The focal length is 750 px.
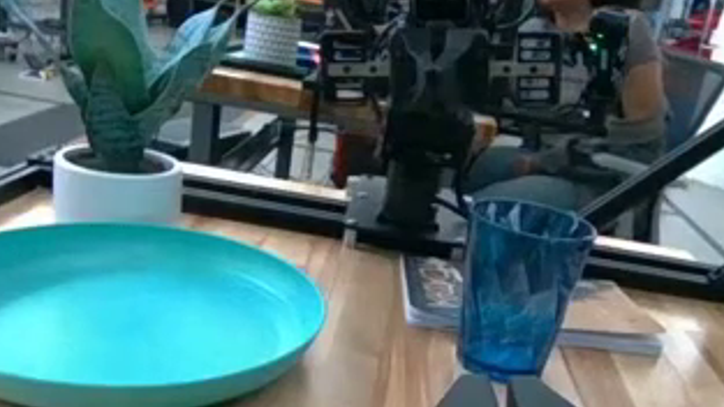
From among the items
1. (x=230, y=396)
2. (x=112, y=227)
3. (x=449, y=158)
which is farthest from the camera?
(x=449, y=158)

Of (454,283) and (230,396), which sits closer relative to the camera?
(230,396)

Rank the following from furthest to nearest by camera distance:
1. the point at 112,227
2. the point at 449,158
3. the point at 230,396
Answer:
1. the point at 449,158
2. the point at 112,227
3. the point at 230,396

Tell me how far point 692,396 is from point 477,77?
299 mm

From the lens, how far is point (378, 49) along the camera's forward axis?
703mm

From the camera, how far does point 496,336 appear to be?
50.6 cm

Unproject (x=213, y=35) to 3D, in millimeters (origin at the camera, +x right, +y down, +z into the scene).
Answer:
(-126, -144, 690)

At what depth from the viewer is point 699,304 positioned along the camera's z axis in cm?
72.4

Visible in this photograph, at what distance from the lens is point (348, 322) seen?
568 millimetres

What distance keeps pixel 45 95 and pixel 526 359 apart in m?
4.800

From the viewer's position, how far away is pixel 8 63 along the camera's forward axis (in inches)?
211.69

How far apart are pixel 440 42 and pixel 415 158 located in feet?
0.484

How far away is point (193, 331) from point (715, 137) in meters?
0.513

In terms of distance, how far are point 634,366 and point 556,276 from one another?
0.433ft

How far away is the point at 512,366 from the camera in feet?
1.672

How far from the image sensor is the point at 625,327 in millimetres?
620

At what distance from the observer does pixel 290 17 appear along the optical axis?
1946mm

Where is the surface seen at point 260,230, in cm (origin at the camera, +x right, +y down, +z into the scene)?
(-9.5, 2.7, 74.0)

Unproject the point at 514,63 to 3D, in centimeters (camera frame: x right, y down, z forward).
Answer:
(11.5, -10.3, 56.2)

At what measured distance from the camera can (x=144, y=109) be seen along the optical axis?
2.057 ft

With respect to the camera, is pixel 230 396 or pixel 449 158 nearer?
pixel 230 396

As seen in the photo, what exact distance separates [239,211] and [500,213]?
1.035 ft
